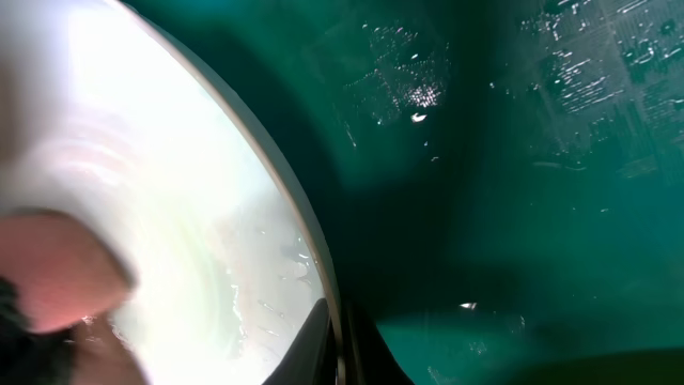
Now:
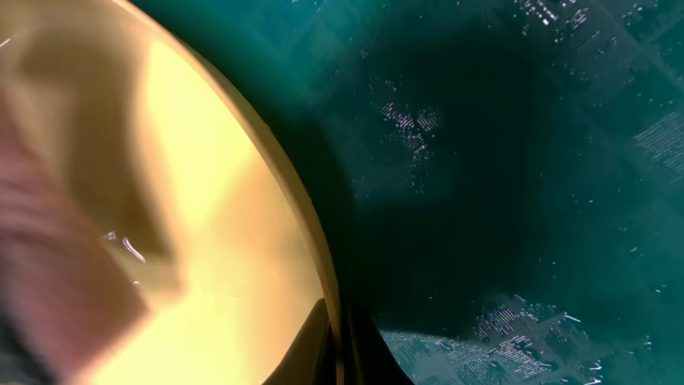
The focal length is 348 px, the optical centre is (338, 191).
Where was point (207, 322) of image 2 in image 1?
out of view
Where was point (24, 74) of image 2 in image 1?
[287, 169]
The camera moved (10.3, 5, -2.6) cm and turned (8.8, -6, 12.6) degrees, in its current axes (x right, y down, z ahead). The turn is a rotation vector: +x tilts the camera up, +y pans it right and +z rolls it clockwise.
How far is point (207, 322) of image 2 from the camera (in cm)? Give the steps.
In image 1: out of view, so can't triangulate
Depth by eye ≈ 11.9 cm
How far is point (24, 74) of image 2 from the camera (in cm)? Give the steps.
In image 1: (287, 169)
Lens distortion: small
Corrected for the turn = (287, 169) rotated by (-8.8, 6, -12.6) degrees = (326, 230)
Disparity in x = 326 - 24 = 302 px
Pixels from centre = 326 - 338 = -12 px
Depth = (focal length * move right - pixels from centre * move ahead) / disparity = (348 * 10.3 - (-12) * (-2.6)) / 302 = (3584.4 - 31.2) / 302 = 3553.2 / 302 = 11.8 cm
